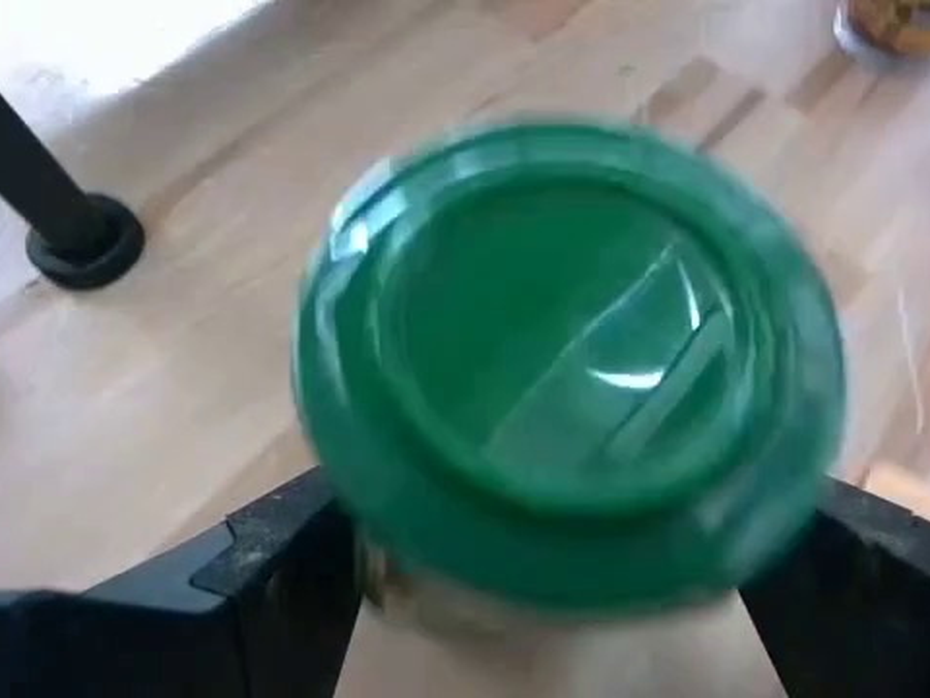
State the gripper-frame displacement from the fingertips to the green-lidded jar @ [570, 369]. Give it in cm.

right 0.0 cm, then up 3.0 cm, then back 3.2 cm

